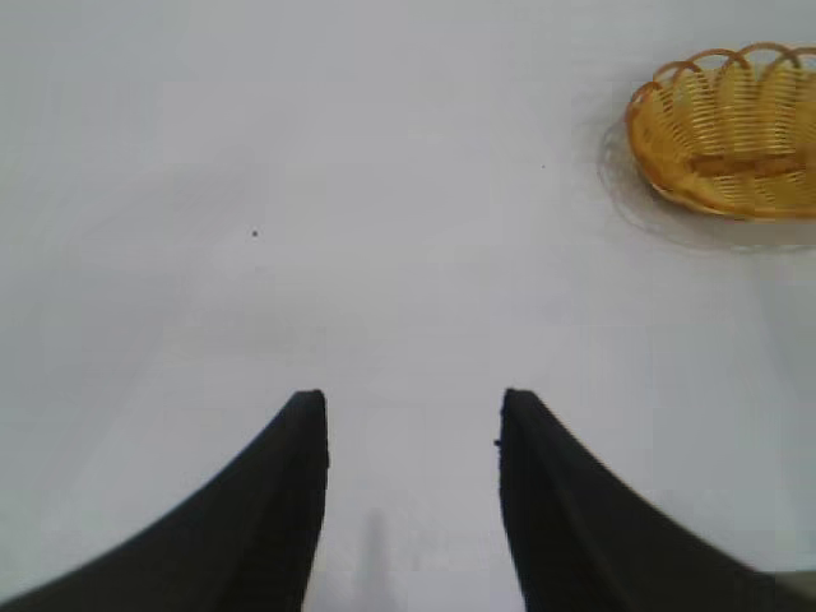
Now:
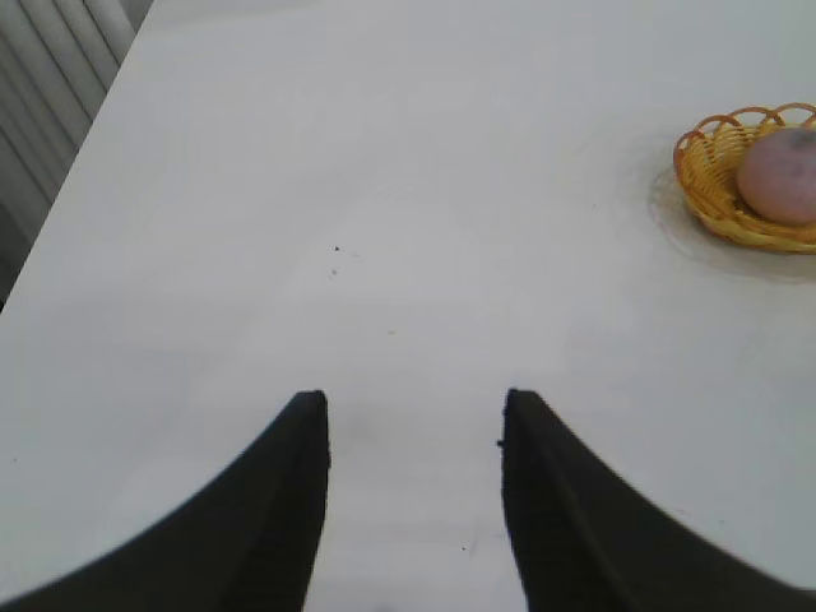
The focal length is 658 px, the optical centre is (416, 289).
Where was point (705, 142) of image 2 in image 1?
[662, 92]
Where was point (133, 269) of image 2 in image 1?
[21, 269]
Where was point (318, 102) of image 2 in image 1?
[226, 46]
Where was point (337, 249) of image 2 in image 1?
[256, 231]
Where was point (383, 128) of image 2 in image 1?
[303, 78]
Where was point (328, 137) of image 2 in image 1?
[240, 91]
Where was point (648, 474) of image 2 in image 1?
hidden
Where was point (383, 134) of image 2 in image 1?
[303, 86]
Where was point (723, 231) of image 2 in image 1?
[678, 200]
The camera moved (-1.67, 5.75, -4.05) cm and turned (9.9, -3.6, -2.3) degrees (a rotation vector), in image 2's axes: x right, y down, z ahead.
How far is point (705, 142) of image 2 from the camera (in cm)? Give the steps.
Same point in image 1: (662, 92)
Lens distortion: small
Without the rotation = (662, 92) rotated by (-9.9, 3.6, 2.3) degrees = (706, 218)
Disparity in y = 218 - 142 = 76 px
Pixels from centre = 218 - 289 = -71 px
Depth = (focal length * move down - pixels from centre * move ahead) / disparity = (658 * 5.75 - (-71) * (-4.05)) / 76 = (3783.5 - 287.55) / 76 = 3495.95 / 76 = 46.0 cm
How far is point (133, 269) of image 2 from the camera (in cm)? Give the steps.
Same point in image 1: (21, 269)
Lens distortion: small
Without the rotation = (21, 269) rotated by (-9.9, 3.6, 2.3) degrees = (71, 367)
Disparity in y = 367 - 269 = 98 px
Pixels from centre = 367 - 289 = 78 px
Depth = (focal length * move down - pixels from centre * move ahead) / disparity = (658 * 5.75 - 78 * (-4.05)) / 98 = (3783.5 - (-315.9)) / 98 = 4099.4 / 98 = 41.8 cm
